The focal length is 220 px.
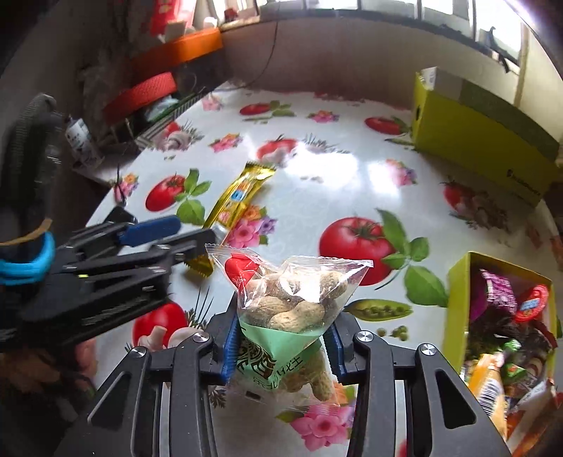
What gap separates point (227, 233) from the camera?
0.612 feet

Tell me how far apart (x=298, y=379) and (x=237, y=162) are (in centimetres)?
25.3

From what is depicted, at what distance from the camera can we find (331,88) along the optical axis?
0.456 meters

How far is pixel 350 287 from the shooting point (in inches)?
3.43

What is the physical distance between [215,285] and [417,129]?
0.318 metres

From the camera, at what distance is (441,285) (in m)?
0.143

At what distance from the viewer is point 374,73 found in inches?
14.59

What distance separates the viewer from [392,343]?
0.127 metres

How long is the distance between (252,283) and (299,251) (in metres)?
0.093

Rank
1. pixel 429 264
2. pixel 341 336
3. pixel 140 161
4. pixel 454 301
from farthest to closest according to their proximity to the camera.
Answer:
1. pixel 140 161
2. pixel 429 264
3. pixel 454 301
4. pixel 341 336

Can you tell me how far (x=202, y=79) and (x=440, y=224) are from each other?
0.659m

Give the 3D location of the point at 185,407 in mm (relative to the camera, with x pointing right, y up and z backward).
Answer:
(-27, -48, -43)

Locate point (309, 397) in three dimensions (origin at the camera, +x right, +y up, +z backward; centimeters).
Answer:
(1.8, -10.0, -11.0)

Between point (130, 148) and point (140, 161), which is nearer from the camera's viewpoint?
point (140, 161)

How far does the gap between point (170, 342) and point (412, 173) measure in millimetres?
309

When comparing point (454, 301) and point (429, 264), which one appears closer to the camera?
point (454, 301)

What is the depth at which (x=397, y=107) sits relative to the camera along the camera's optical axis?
0.336 metres

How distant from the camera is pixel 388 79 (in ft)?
1.191

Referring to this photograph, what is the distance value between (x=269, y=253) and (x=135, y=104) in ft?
1.514

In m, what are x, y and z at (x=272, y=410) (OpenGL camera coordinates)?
(-0.006, -0.116, -0.113)

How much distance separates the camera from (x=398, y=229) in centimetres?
18.0

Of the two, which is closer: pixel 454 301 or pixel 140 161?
pixel 454 301

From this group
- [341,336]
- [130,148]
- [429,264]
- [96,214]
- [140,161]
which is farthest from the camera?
[130,148]
